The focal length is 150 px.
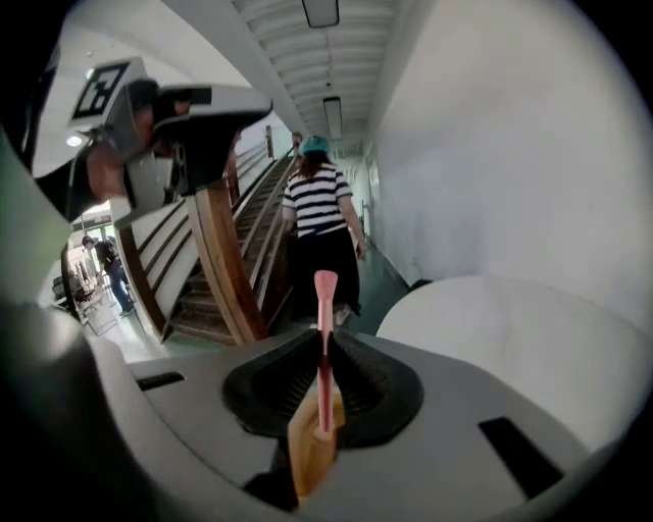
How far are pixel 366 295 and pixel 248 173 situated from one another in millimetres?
3564

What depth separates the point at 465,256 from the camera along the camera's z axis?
2.087ft

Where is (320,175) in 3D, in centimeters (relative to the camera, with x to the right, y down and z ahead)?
(-2.6, -51.5, 89.9)

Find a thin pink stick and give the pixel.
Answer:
[325,297]

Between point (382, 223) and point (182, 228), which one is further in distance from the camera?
point (382, 223)

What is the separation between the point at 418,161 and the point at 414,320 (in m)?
1.246

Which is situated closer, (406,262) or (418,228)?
(418,228)

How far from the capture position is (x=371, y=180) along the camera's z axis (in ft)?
9.360

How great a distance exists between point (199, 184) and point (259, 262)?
3.414 feet

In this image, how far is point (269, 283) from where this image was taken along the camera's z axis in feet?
4.535

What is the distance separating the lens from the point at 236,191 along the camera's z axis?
8.850 feet

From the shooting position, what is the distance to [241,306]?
2.498 ft

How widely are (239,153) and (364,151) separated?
2793mm

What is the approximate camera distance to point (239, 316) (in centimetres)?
77.5

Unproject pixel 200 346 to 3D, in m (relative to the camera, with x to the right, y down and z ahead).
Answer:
(-1.228, 0.871, 1.154)

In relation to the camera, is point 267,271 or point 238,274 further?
point 267,271

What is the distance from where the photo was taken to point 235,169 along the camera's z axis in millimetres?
2611

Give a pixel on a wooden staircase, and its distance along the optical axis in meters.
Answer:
(220, 275), 0.695 meters

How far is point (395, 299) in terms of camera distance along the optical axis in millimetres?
1537
